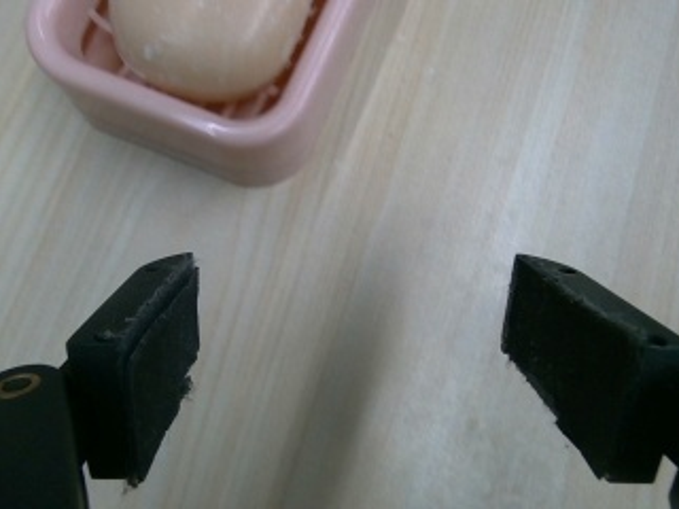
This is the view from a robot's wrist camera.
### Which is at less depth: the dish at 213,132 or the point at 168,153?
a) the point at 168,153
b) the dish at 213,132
b

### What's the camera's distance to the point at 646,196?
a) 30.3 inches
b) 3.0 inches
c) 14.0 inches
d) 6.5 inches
d

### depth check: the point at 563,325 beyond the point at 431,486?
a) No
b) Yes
a

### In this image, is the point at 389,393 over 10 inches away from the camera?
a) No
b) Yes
a

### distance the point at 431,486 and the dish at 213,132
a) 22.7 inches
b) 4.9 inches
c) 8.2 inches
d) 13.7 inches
b

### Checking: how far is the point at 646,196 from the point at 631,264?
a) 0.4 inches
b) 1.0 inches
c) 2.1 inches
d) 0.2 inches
b

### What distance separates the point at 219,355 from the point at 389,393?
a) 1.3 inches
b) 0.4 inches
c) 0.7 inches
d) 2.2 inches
d

